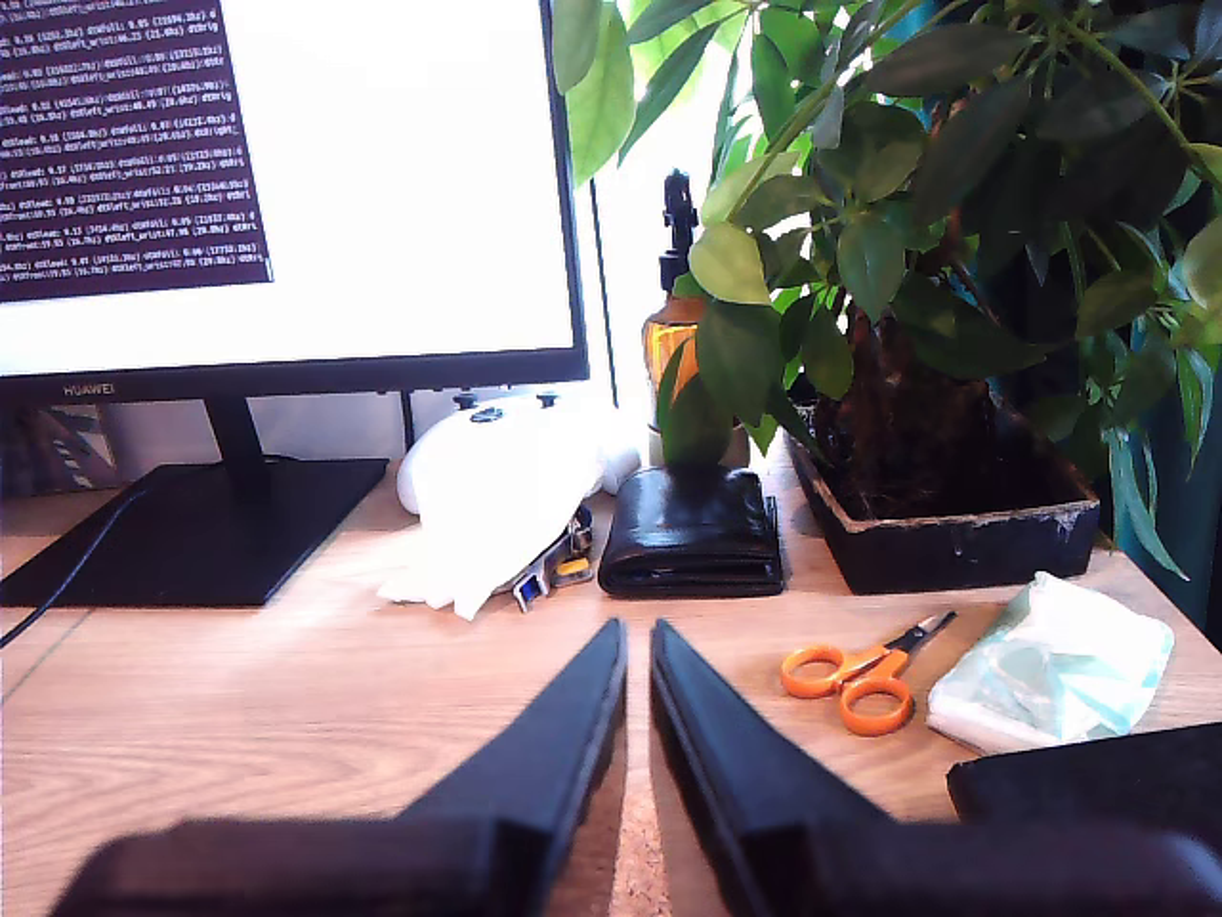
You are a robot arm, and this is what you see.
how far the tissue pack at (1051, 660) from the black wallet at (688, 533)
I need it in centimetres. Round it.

18 cm

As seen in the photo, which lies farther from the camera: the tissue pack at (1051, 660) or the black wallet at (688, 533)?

The black wallet

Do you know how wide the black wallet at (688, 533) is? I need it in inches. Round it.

3 in

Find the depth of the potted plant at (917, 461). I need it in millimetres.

482 mm

